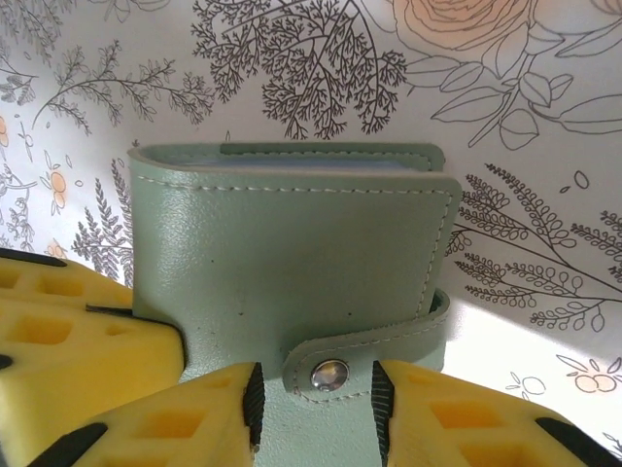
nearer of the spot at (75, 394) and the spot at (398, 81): the spot at (75, 394)
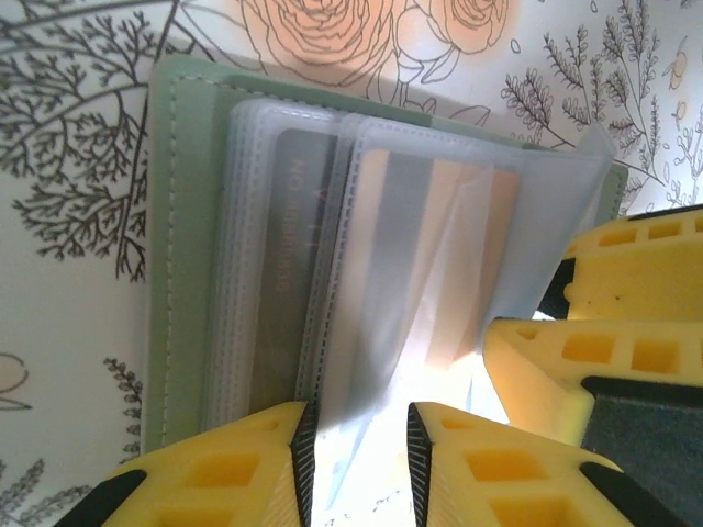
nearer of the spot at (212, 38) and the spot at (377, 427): the spot at (212, 38)
